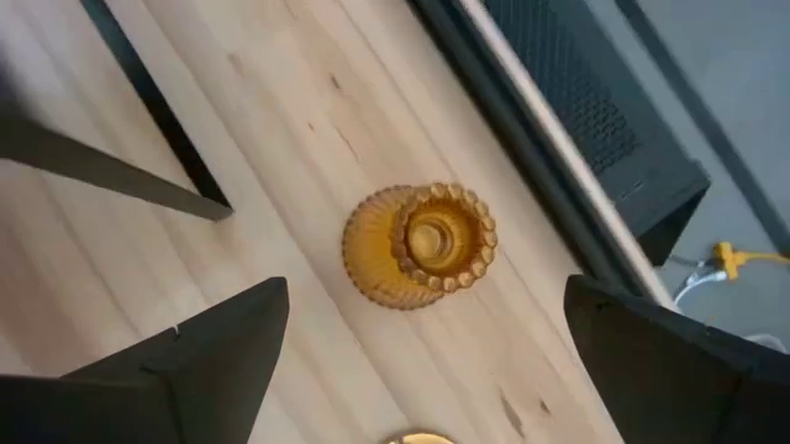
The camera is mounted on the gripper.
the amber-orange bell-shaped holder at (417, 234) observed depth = 15 cm
